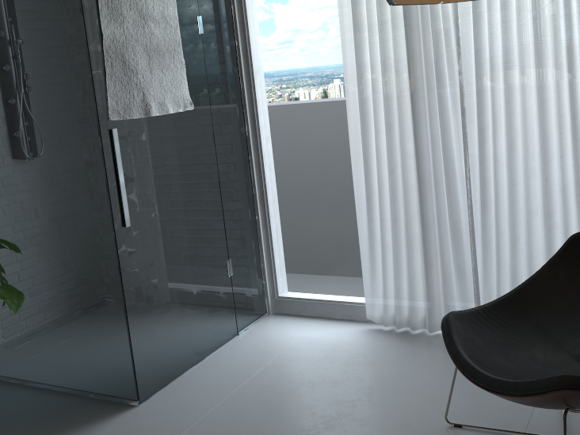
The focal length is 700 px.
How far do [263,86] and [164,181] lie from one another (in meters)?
0.96

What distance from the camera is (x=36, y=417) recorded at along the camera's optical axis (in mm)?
3260

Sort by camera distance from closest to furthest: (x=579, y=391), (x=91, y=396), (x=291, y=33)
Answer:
(x=579, y=391) → (x=91, y=396) → (x=291, y=33)

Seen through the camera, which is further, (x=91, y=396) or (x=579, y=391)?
(x=91, y=396)

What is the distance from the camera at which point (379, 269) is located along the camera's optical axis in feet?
12.5

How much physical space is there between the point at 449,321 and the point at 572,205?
3.35 feet

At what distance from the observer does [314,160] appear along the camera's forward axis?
3.96 meters

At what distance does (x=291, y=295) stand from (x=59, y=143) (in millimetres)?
1717

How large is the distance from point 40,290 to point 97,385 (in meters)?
0.54

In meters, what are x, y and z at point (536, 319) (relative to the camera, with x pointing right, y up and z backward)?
(0.96, -0.40, -2.78)

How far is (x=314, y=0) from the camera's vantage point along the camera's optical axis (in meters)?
3.73

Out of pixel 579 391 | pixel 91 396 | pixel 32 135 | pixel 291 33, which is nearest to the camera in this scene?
pixel 579 391

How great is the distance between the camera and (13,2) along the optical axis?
3073 millimetres

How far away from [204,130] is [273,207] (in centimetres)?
73

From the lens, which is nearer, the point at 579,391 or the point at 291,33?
the point at 579,391

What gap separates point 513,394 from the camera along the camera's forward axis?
2.25 m

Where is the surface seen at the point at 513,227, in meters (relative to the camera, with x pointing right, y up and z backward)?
(1.07, -0.04, -3.36)

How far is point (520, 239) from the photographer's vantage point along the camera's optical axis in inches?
134

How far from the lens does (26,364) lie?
360cm

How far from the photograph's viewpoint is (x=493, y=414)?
9.42ft

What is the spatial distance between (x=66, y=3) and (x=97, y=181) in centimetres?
78

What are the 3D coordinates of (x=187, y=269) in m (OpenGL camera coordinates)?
(-0.52, -0.26, -3.56)

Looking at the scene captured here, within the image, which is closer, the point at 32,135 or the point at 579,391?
the point at 579,391
